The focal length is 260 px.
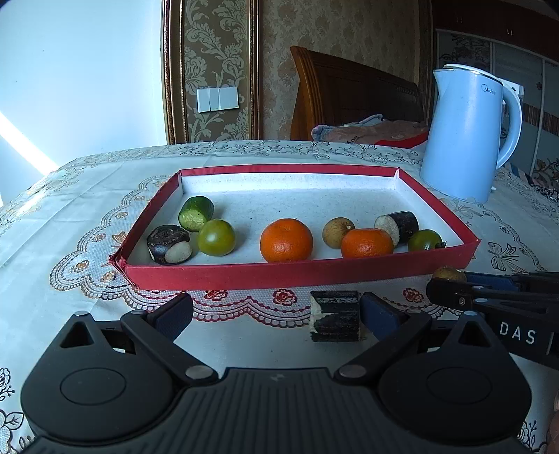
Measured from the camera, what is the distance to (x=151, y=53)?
654 mm

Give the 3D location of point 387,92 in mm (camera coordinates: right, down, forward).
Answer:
(833, -1054, 1628)

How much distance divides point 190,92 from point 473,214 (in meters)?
0.907

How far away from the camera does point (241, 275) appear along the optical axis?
0.185 meters

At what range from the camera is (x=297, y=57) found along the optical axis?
3.423ft

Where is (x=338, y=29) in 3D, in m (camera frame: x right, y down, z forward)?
(0.369, -1.216, 1.184)

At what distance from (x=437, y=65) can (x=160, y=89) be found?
3515 millimetres

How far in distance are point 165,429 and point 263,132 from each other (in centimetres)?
123.3

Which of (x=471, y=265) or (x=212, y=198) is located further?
(x=212, y=198)

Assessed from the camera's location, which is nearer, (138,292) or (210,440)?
(210,440)

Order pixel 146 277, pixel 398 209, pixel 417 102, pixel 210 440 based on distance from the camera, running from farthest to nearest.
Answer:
pixel 417 102, pixel 398 209, pixel 146 277, pixel 210 440

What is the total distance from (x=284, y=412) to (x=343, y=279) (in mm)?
161

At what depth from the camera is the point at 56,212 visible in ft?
1.007

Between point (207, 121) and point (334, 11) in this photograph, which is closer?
point (207, 121)

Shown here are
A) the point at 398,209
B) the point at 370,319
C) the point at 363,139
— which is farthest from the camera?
the point at 363,139

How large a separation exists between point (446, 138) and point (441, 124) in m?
0.026

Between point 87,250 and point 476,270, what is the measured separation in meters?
0.420

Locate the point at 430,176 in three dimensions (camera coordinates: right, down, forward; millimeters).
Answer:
(276, -101, 403)

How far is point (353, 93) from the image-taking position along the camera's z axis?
133.0cm

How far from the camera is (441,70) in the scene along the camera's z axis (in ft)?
1.017

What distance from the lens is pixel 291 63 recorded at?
42.97 inches

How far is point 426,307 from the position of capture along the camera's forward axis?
0.178 meters

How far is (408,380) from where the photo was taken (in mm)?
50
